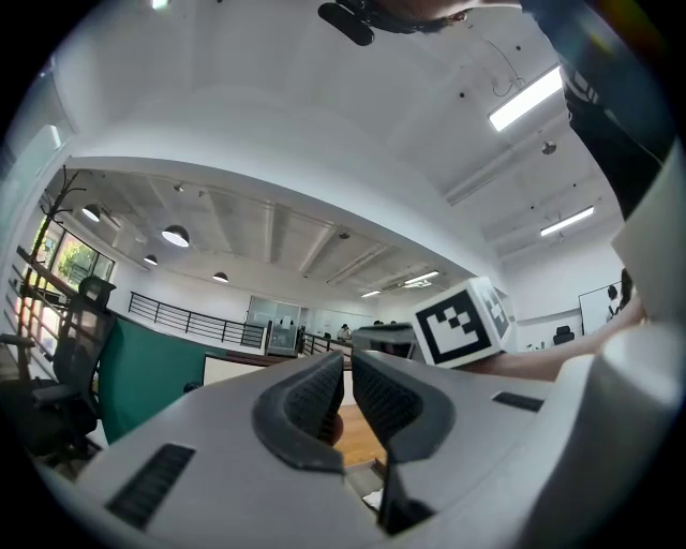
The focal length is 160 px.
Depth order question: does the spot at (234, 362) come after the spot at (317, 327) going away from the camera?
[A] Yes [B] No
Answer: [B]
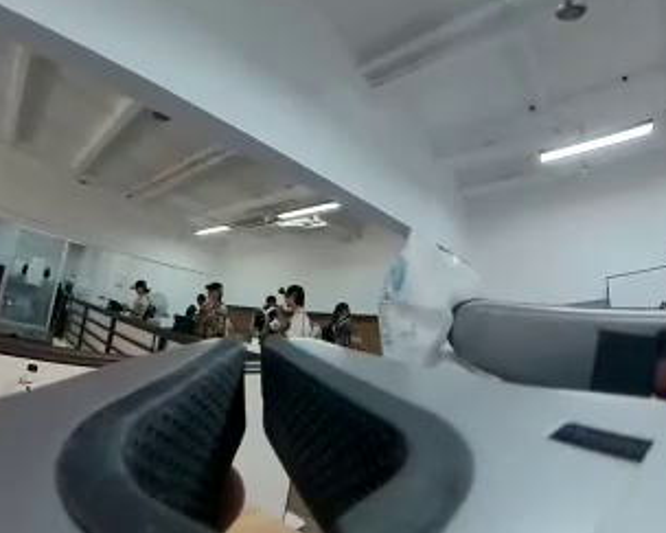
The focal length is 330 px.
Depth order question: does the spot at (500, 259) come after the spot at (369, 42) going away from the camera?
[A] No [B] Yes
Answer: [B]
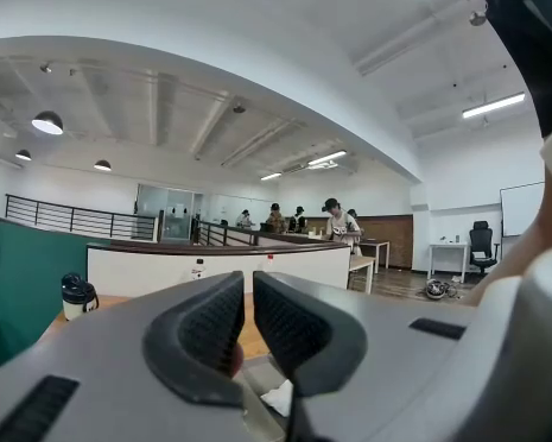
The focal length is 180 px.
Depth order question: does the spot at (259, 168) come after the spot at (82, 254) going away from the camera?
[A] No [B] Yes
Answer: [B]
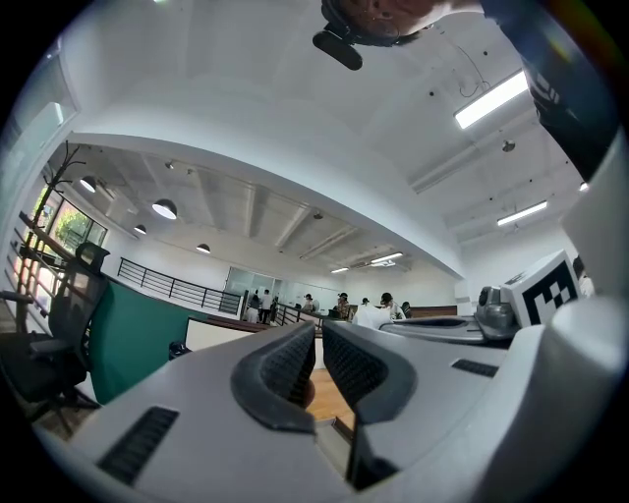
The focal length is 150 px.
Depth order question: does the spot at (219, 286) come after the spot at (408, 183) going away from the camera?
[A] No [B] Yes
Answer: [B]
